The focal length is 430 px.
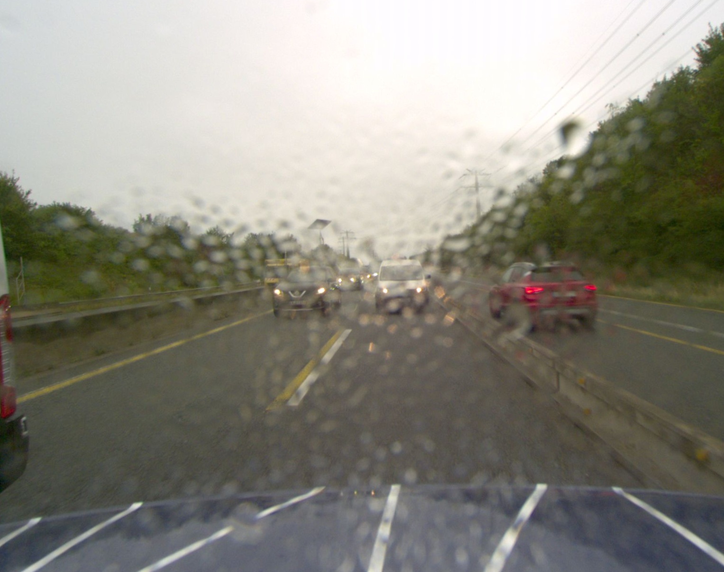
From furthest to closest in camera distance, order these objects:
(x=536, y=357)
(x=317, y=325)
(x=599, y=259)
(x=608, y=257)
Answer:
(x=599, y=259) → (x=608, y=257) → (x=317, y=325) → (x=536, y=357)

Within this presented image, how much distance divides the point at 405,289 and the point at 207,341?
20.0 feet

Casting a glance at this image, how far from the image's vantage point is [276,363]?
8.07 m

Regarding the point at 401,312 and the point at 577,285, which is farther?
the point at 401,312

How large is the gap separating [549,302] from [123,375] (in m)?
7.45

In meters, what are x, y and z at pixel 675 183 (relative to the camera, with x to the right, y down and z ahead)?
(18.09, -5.88, 23.08)

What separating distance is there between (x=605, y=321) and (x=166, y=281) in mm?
56791

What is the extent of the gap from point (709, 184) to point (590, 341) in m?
17.8

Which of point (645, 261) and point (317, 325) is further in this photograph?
point (645, 261)

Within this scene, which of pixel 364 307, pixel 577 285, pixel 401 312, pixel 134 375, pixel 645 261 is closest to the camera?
pixel 577 285

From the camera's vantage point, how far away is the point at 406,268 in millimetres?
15951

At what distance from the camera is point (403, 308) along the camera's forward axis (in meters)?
13.8

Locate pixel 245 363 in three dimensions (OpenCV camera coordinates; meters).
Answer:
(-2.07, 1.40, 8.12)

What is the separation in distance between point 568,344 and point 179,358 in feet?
23.8

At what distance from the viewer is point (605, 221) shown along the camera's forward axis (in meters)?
25.6

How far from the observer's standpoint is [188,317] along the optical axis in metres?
13.0

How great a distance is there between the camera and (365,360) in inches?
307

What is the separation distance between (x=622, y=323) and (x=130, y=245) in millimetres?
61199

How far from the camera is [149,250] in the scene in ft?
194

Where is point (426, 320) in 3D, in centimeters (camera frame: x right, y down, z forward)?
(200, 103, 1295)

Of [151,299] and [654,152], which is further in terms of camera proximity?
[151,299]

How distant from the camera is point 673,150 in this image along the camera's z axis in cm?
2629

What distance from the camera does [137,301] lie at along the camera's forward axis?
41283 millimetres
